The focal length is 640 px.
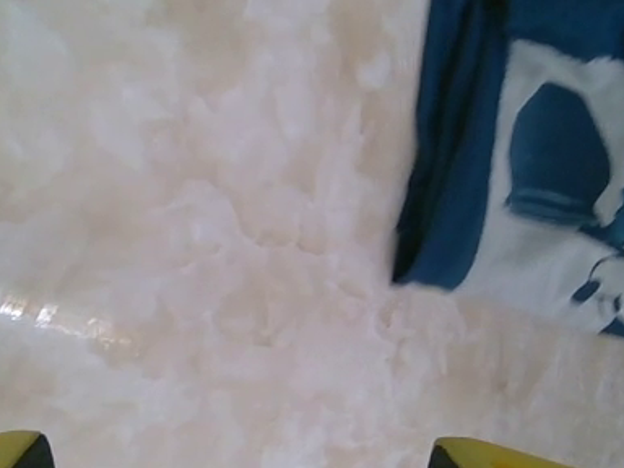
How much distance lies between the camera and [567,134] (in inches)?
13.16

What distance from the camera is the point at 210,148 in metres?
0.237

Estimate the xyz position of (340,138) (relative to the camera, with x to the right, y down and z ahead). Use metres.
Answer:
(0.012, -0.043, 0.293)

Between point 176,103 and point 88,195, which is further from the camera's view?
point 176,103

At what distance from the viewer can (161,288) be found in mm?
227

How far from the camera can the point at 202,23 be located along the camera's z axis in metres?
0.228

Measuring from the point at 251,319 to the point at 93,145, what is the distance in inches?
3.92

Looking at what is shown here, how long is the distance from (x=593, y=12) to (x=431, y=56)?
0.079 m

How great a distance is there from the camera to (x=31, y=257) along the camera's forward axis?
0.189m

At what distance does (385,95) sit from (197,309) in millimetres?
144

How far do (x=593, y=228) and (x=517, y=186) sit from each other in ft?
0.150

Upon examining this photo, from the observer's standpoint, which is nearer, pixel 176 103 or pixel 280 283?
pixel 176 103

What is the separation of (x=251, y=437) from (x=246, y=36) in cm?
16.4

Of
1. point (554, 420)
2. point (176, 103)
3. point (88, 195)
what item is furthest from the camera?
point (554, 420)

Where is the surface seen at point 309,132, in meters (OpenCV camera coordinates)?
(-0.002, -0.044, 0.277)

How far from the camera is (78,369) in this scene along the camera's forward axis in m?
0.205

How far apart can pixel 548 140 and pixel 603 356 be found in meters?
0.328

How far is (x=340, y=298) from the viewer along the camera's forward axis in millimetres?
305

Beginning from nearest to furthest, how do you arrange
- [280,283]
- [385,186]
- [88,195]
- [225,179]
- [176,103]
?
[88,195]
[176,103]
[225,179]
[280,283]
[385,186]

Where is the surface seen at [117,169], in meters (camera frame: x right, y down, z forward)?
(-0.065, -0.022, 0.209)

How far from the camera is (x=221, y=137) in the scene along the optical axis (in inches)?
9.48

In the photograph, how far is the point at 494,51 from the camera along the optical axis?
32.9cm

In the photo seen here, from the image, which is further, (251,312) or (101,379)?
(251,312)
